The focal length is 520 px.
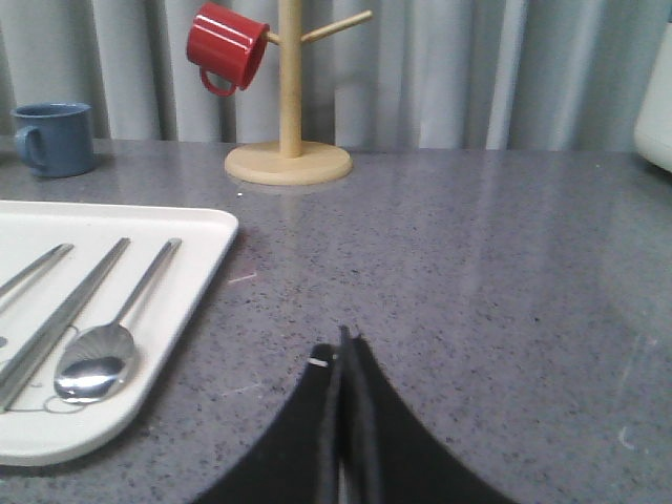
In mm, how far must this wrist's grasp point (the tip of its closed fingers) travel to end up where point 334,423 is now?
36

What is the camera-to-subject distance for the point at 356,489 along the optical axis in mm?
76

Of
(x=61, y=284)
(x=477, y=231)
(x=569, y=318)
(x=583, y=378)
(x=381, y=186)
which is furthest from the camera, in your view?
(x=381, y=186)

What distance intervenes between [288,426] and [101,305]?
286 mm

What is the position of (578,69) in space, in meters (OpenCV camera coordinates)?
(0.309, -0.214, 0.657)

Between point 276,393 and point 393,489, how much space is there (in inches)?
8.02

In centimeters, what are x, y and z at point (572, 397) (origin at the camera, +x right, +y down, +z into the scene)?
(12.0, 7.9, 26.0)

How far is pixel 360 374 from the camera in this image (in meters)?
0.095

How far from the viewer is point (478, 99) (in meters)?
0.685

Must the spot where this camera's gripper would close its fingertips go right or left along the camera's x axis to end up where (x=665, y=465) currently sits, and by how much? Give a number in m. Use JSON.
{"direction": "right", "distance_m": 0.139}

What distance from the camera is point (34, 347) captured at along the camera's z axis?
0.934 feet

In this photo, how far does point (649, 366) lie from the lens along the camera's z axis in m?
0.283

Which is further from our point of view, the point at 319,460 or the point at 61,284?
the point at 61,284

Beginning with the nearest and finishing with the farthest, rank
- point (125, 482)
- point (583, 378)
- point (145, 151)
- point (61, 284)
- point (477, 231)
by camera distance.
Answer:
point (125, 482)
point (583, 378)
point (61, 284)
point (477, 231)
point (145, 151)

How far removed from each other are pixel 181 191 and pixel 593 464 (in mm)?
431

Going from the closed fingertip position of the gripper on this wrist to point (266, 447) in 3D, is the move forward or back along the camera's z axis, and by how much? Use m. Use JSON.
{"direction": "back", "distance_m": 0.042}

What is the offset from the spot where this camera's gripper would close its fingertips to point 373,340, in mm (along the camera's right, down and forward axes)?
(20, 26, 182)

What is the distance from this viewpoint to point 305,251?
15.99 inches

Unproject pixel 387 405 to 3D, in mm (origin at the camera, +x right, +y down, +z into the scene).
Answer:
(9, 27, 85)

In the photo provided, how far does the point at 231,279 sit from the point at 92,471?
165 millimetres

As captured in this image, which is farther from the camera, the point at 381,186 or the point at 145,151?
the point at 145,151

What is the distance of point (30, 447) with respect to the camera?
0.727 ft

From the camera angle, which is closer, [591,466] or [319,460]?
[319,460]

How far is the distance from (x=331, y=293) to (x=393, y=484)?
284 millimetres

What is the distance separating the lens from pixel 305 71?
2.225 ft

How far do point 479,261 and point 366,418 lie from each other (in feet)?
1.087

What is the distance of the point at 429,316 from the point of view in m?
0.324
